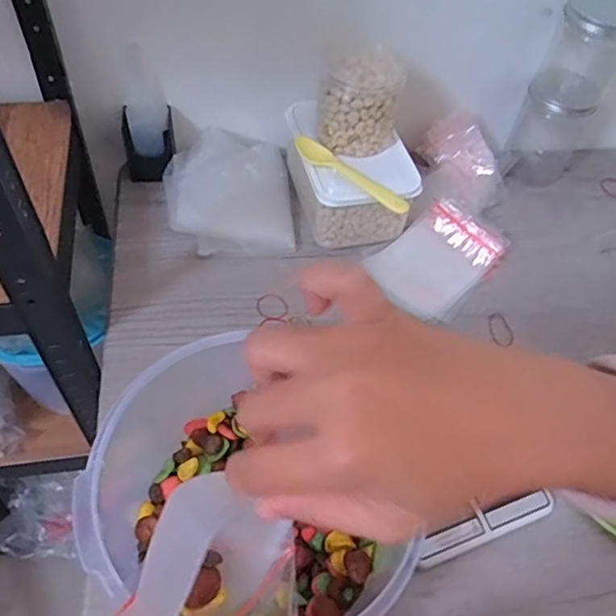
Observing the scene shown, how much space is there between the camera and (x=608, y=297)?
0.726 metres

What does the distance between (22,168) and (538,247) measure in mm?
636

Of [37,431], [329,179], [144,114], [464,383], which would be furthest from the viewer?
[37,431]

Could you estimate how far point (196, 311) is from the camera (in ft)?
2.164

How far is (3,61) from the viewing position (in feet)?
2.194

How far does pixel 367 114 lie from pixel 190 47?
24.2 cm

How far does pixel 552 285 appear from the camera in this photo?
2.386 feet

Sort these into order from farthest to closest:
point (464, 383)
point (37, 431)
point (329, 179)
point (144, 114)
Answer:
point (37, 431) > point (144, 114) > point (329, 179) > point (464, 383)

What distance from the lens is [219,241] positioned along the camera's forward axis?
2.323ft

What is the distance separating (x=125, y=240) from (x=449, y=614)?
0.529 metres

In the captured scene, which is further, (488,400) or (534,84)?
(534,84)

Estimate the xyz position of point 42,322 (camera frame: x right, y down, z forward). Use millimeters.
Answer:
(-260, 15, 568)

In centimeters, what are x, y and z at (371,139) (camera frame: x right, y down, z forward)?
(7.4, -19.8, 68.3)

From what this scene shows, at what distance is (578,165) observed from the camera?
852mm

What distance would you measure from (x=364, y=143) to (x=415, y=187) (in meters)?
0.082

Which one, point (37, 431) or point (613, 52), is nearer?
point (613, 52)

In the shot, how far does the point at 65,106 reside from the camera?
69.5 cm

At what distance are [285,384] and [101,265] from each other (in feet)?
2.065

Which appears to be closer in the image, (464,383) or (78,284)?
(464,383)

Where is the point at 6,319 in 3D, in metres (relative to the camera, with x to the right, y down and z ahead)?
(-0.288, 0.011, 0.553)

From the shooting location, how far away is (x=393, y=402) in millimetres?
185

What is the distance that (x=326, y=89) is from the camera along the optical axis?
660 mm

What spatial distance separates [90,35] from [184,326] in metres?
0.361
